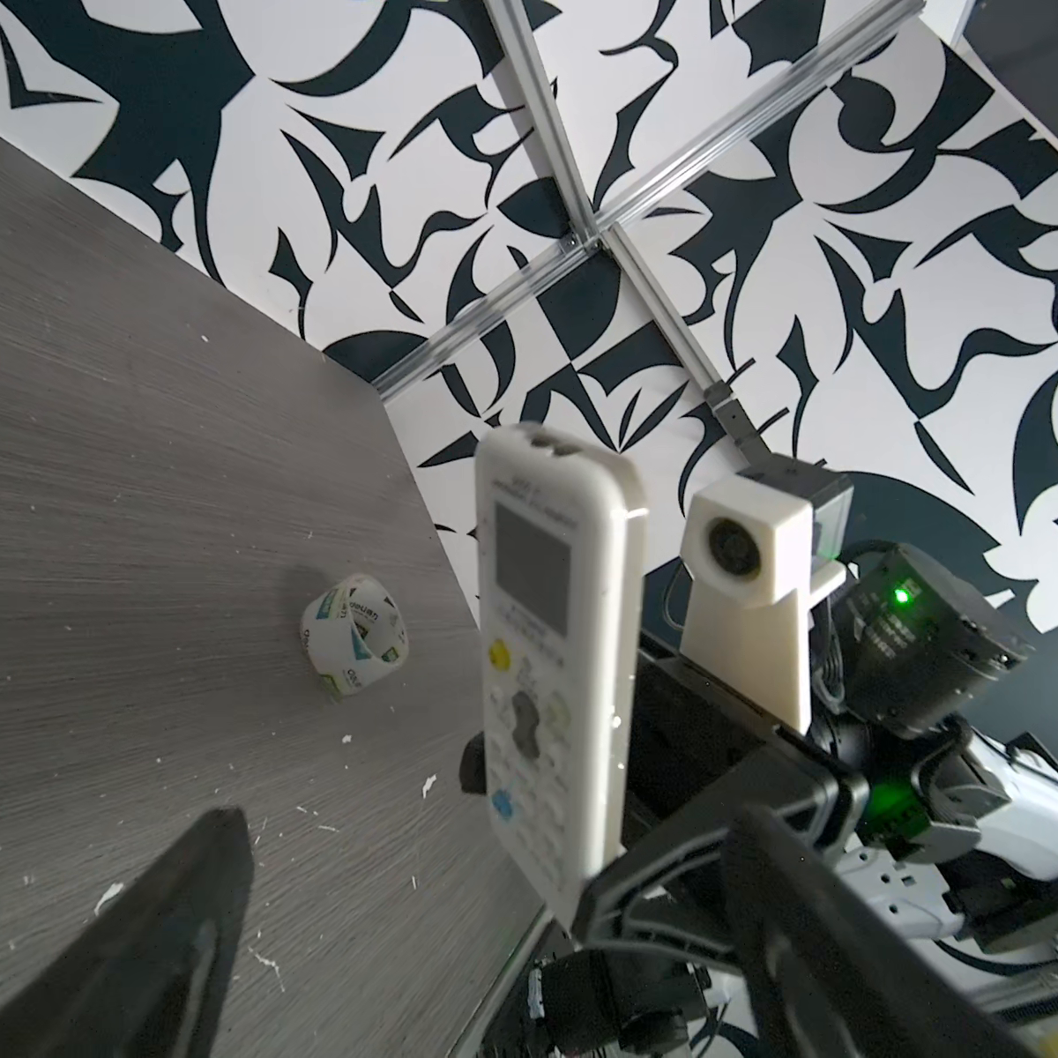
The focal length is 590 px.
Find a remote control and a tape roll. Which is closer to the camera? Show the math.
Remote control: at (562, 501), depth ≈ 12.4 cm
Tape roll: at (350, 622), depth ≈ 47.5 cm
Depths: 12.4 < 47.5
Closer to the camera: remote control
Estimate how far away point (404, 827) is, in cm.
48.5
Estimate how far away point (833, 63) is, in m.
0.844
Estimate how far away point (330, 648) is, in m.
0.479
